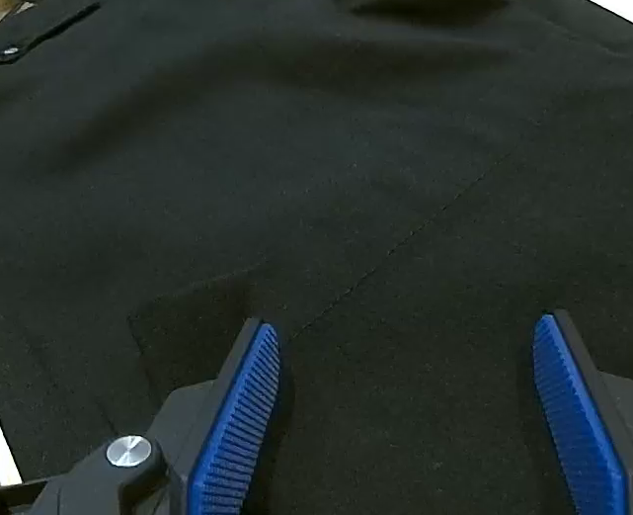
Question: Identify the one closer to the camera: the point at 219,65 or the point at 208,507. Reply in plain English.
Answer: the point at 208,507

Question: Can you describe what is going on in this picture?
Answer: A gripper with two open fingers is held over a dark piece of fabric that fills most of the view. The cloth has some soft wrinkles and a line of stitching running across it. Small bright patches of the background show at a few edges.

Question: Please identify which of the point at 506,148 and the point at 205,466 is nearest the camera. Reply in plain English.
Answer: The point at 205,466 is closest.

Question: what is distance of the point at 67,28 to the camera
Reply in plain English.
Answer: Around 31.7 cm.

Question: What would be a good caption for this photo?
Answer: An open gripper hovers over a spread of dark, stitched fabric.

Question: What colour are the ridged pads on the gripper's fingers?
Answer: The ridged pads are blue.

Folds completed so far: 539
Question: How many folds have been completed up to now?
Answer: So far, 539 folds have been completed.

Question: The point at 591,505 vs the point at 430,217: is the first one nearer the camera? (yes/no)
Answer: Yes

